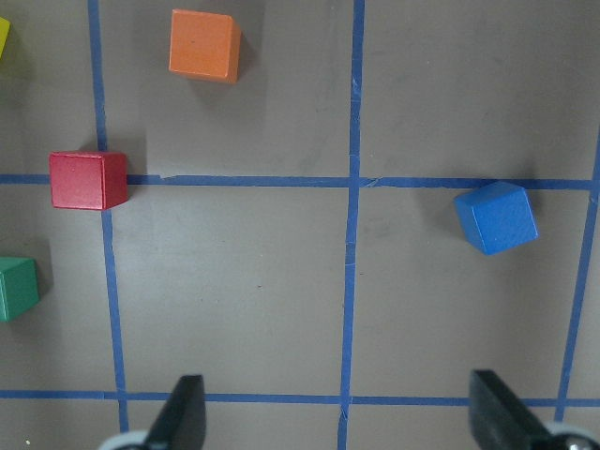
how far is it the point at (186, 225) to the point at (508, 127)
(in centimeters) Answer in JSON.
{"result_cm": 32.6}
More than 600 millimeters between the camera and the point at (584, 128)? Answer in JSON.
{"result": false}
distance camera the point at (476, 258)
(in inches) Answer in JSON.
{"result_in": 17.3}
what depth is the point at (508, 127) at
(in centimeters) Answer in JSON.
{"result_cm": 41.3}
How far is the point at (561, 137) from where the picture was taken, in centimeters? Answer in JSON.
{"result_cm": 41.3}
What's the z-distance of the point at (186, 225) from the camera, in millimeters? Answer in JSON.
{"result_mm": 438}
